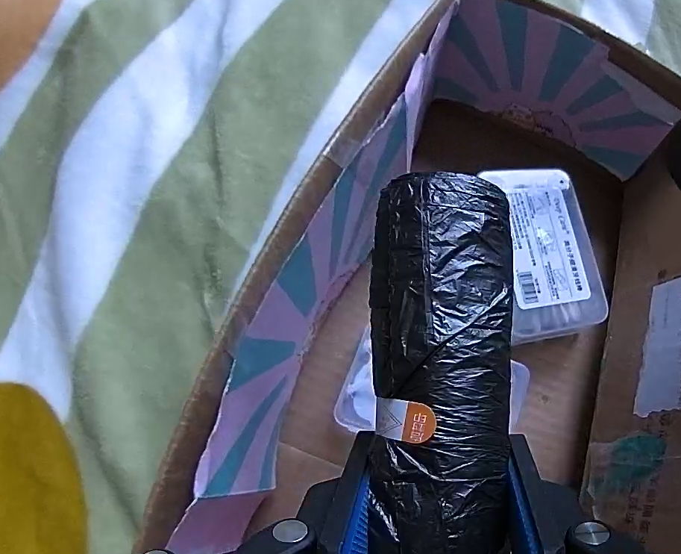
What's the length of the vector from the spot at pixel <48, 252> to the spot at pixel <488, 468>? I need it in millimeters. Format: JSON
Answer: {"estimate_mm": 252}
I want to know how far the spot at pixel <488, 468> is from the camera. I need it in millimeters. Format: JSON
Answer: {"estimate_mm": 88}
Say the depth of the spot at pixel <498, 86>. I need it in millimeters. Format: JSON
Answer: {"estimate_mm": 263}
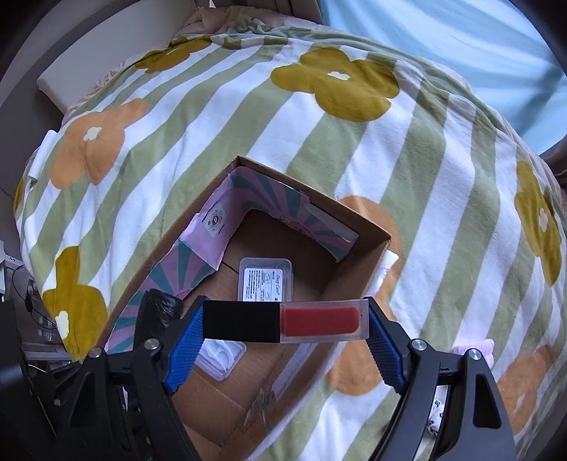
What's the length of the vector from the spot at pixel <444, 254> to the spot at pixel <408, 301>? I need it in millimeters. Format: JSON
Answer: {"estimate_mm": 91}
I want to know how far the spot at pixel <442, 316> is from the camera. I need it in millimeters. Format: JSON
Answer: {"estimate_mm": 231}
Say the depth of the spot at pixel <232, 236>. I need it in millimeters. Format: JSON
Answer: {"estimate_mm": 272}
